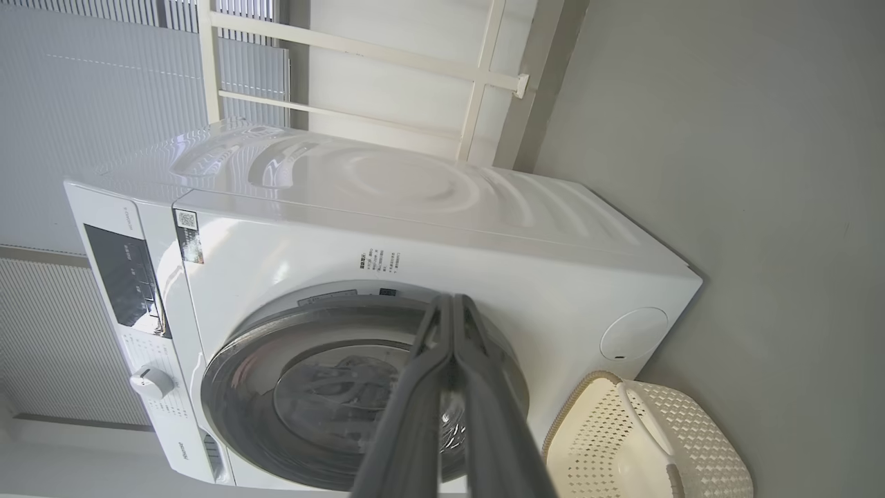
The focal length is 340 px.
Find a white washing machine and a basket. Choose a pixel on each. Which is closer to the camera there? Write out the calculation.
White washing machine: pixel (278, 239), depth ≈ 35.8 cm
Basket: pixel (600, 454), depth ≈ 55.7 cm
Depths: 35.8 < 55.7
Answer: white washing machine
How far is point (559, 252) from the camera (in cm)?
41.7
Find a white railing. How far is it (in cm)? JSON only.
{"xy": [213, 19], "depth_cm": 83.7}
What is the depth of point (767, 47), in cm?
38.9
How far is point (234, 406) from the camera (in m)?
0.424
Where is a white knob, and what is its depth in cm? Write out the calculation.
Location: (152, 382)
Edges: (140, 369), (163, 397)
Span in the image = sqrt((163 - 140)^2 + (397 - 369)^2) = 36 px
True span ≈ 5.2 cm
Depth = focal length * true span / span in the image = 340 * 5.2 / 36 = 49.1 cm
